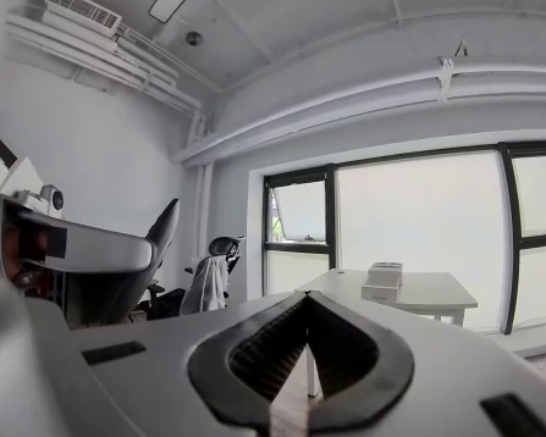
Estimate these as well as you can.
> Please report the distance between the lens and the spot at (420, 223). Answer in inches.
About 51.0 inches
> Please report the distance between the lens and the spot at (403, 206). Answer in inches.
About 55.0 inches
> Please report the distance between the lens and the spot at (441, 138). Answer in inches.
About 37.5 inches
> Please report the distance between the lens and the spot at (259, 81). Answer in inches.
About 81.3 inches
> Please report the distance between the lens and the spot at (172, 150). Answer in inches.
About 97.4 inches
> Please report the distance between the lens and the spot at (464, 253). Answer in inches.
About 40.8 inches
